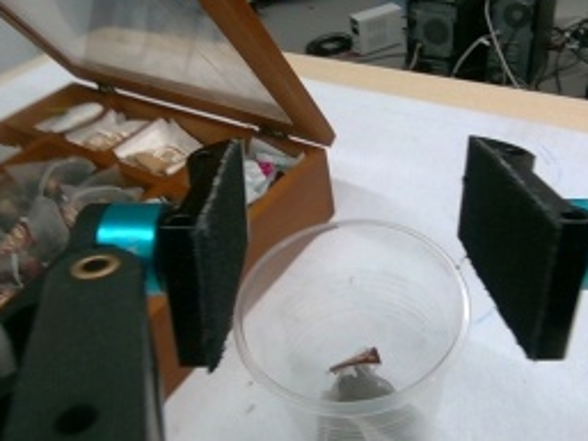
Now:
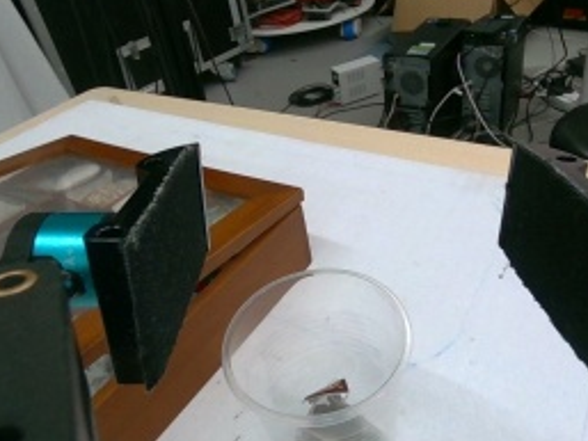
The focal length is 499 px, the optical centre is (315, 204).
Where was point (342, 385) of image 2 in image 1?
[373, 354]
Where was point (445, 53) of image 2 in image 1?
[472, 0]
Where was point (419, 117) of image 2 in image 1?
[443, 69]
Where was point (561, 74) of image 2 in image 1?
out of view
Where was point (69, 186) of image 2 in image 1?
[69, 127]
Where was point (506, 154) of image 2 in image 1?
[550, 100]
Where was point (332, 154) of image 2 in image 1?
[357, 97]
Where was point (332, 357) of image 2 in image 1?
[361, 321]
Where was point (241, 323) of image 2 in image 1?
[256, 282]
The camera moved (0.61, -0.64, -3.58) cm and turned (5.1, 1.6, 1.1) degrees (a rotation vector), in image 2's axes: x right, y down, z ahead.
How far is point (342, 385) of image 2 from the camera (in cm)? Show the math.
Match in image 1: (373, 354)
Lens distortion: small
Corrected for the turn = (373, 354) rotated by (-5.1, -1.6, -1.1) degrees = (364, 402)
Shift in x = 364 - 342 = 22 px
Pixels from centre = 364 - 315 = 49 px
Depth = (focal length · move right - pixels from centre · move ahead) / shift = (499 · 0.61 - 49 · (-3.58)) / 22 = (304.39 - (-175.42)) / 22 = 479.81 / 22 = 21.8 cm
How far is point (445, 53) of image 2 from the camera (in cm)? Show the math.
Match in image 1: (472, 0)
Lens distortion: small
Corrected for the turn = (472, 0) rotated by (-5.1, -1.6, -1.1) degrees = (449, 49)
Shift in x = 449 - 445 = 4 px, too small to triangulate
Estimated depth ≈ 160.7 cm
